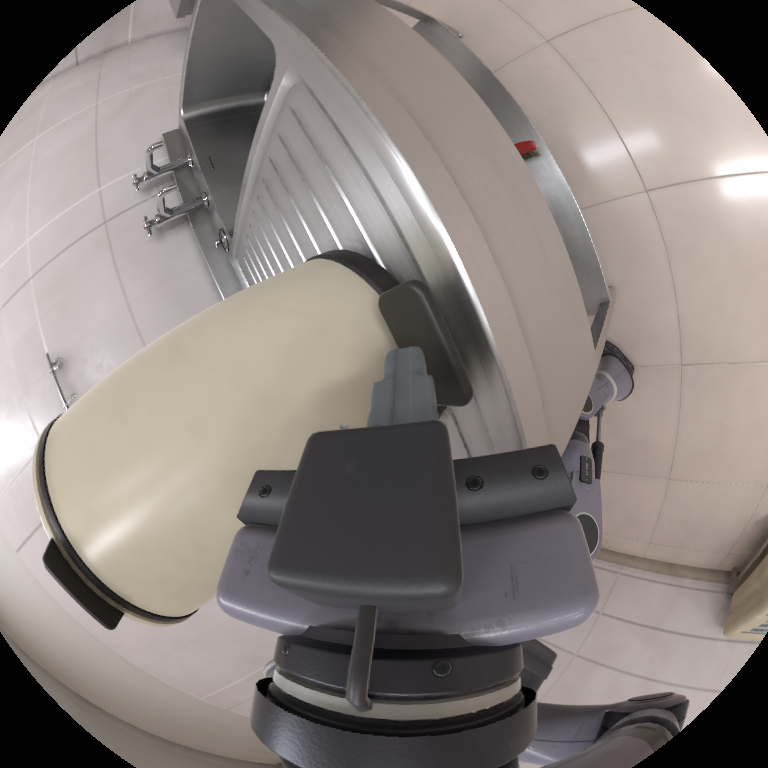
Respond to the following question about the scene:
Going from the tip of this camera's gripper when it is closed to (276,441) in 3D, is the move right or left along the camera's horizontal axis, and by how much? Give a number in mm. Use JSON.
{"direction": "left", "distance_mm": 81}

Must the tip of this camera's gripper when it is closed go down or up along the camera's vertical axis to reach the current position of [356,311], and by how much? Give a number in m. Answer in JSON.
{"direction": "up", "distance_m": 0.046}

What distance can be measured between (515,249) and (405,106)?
0.175m

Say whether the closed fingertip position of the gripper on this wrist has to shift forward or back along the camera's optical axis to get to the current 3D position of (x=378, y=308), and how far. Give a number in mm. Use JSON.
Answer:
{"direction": "forward", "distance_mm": 54}

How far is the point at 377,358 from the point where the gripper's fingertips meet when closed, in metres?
0.051

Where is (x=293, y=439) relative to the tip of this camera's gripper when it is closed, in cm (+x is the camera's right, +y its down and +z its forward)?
(-7.2, 4.5, 1.1)

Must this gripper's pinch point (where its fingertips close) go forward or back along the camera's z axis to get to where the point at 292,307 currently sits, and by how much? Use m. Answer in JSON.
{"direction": "forward", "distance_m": 0.033}

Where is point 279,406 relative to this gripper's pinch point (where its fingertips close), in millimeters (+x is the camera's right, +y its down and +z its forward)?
(-80, 23, 8)

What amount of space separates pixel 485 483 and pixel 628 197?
1.028m

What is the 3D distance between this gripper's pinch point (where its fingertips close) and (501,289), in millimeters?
109

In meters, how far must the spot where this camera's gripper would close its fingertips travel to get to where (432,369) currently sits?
0.039

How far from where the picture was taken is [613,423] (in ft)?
2.998

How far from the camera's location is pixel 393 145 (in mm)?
142

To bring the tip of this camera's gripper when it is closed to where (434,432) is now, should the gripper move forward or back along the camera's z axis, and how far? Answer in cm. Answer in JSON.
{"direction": "back", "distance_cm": 10.5}

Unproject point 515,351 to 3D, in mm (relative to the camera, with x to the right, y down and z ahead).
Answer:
(105, -26, 202)

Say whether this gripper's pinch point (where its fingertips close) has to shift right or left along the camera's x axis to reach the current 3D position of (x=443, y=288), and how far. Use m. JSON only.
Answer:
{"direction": "right", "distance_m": 0.030}

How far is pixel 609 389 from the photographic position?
2.076ft

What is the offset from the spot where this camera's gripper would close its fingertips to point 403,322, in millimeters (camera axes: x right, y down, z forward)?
(0, -33, 28)

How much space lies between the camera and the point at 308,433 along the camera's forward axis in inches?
6.87

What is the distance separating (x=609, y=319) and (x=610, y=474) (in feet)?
3.190
